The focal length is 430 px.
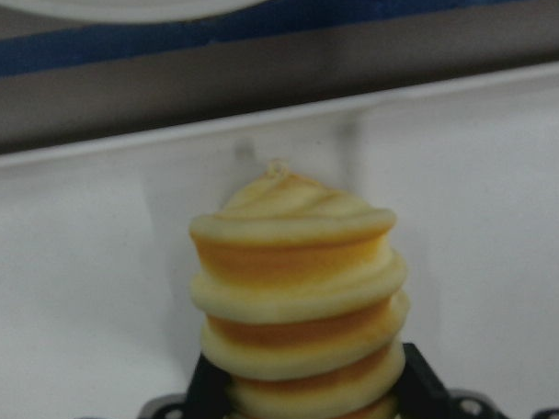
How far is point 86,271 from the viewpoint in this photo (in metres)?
0.144

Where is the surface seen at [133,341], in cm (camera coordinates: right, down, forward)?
(-5.3, 4.8, 15.6)

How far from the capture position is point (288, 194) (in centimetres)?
11.5

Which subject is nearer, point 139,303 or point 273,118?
point 273,118

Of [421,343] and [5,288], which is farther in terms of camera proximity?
[421,343]

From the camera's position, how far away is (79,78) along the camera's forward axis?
0.404ft

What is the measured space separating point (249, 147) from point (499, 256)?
9.7cm

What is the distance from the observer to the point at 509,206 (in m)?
0.145

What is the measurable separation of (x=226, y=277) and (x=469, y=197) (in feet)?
0.284

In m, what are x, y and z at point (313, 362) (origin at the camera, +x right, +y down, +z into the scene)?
(0.009, 0.039, 0.110)

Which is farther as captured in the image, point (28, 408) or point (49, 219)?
point (28, 408)

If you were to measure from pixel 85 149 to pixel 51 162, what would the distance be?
0.041 ft

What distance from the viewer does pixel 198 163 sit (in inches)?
5.23

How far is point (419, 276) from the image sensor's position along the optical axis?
0.153 metres

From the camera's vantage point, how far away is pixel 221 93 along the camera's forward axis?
0.127 meters

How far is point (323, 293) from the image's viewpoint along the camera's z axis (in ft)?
0.348

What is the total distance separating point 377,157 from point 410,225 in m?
0.027

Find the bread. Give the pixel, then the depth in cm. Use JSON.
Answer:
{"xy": [297, 295], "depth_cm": 10.6}
